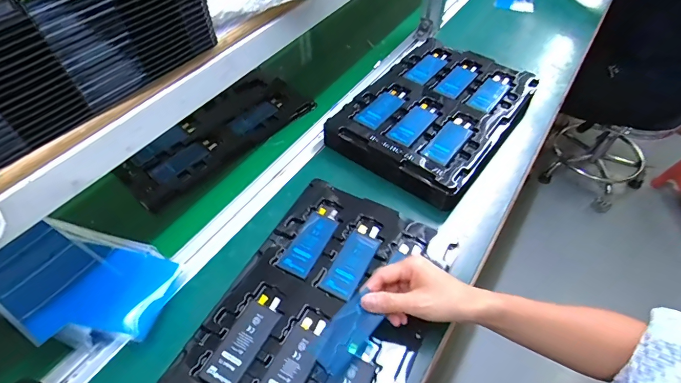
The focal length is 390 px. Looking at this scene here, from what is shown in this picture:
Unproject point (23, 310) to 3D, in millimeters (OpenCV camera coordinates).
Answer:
(-340, 128, 417)

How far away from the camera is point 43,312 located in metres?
0.416

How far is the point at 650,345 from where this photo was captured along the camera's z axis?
0.379 metres

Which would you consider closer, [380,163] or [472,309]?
[472,309]

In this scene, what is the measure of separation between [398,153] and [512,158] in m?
0.362

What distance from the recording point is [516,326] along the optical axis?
41.0 cm

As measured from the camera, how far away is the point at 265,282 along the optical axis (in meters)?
0.479

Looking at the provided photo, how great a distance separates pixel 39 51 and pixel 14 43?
0.016 m

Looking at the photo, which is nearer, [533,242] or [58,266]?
[58,266]

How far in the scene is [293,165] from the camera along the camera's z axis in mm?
612

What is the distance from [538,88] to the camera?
27.14 inches

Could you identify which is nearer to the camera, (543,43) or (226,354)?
(226,354)

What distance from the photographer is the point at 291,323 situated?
17.76 inches

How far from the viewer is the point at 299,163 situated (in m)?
0.611

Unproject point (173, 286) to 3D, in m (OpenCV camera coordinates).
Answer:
(-0.197, 0.113, 0.460)

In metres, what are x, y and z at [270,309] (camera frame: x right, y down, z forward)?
(-0.083, 0.140, 0.462)

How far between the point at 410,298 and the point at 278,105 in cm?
43.7

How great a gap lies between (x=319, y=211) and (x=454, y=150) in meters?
0.218

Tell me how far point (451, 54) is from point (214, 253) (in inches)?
21.45

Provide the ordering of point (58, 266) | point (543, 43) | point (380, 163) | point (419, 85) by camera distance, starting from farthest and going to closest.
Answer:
point (543, 43)
point (419, 85)
point (380, 163)
point (58, 266)

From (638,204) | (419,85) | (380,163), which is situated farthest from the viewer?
(638,204)

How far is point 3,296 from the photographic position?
42.4cm

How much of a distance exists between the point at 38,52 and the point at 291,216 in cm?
32.7
